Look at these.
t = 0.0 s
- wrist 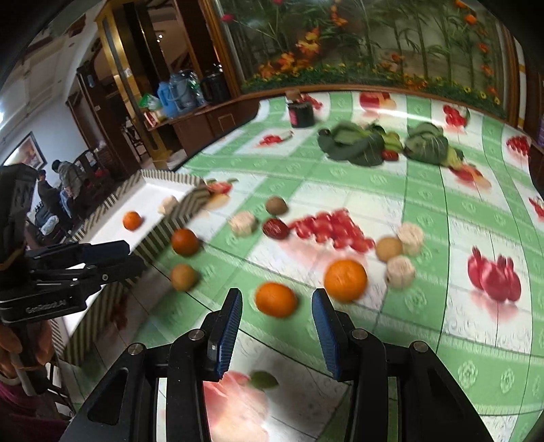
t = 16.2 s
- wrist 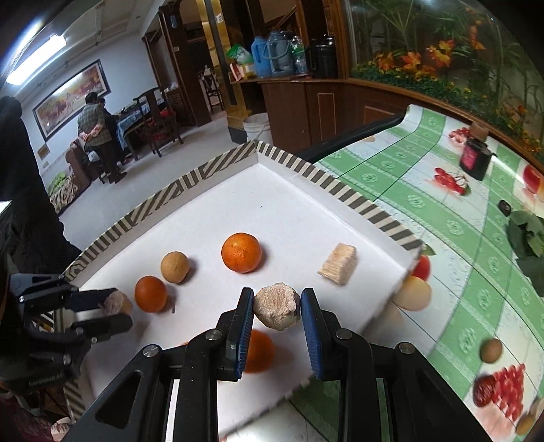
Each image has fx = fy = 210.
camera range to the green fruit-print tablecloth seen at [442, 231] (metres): 0.171
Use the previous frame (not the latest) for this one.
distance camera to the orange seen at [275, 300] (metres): 0.145
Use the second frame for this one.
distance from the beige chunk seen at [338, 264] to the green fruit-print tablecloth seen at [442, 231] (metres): 0.140
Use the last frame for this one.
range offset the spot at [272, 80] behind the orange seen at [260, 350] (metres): 0.984
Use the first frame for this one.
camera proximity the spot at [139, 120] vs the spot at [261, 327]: spot at [261, 327]
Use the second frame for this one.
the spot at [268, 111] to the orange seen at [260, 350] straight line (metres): 1.632
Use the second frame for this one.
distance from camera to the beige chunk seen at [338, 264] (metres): 0.142
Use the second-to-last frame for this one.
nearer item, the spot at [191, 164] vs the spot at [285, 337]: spot at [285, 337]
